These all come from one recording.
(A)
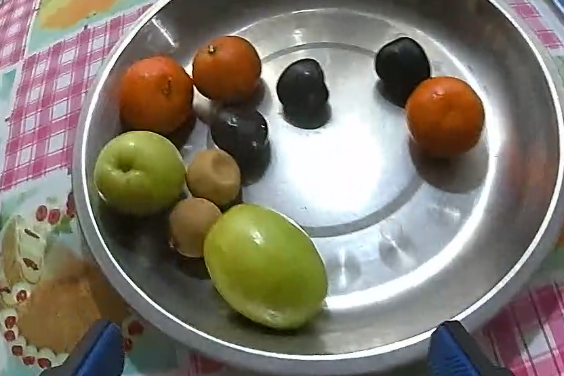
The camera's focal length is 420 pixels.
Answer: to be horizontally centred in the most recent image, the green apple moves right.
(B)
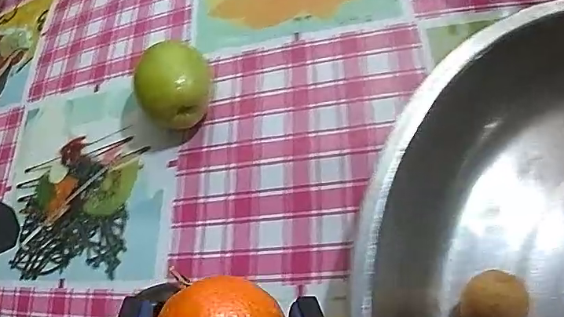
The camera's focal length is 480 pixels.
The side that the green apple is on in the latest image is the left.
